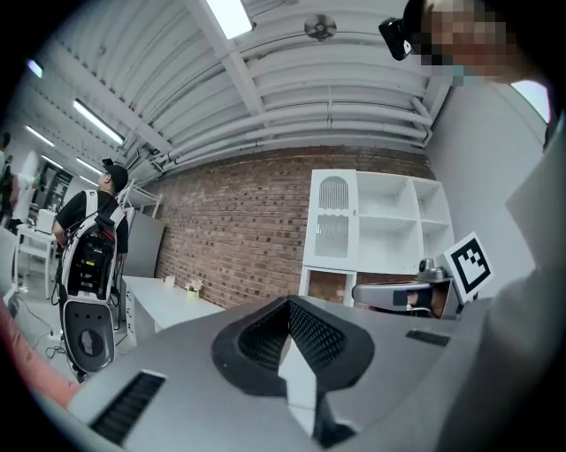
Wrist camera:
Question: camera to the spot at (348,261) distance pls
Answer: Approximately 65.6 centimeters

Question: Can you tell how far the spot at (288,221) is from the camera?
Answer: Approximately 117.1 centimeters

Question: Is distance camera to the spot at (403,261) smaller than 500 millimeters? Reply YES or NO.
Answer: NO

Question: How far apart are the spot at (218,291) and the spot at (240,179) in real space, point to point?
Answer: Approximately 125.8 centimeters

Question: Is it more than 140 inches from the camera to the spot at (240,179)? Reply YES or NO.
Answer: NO

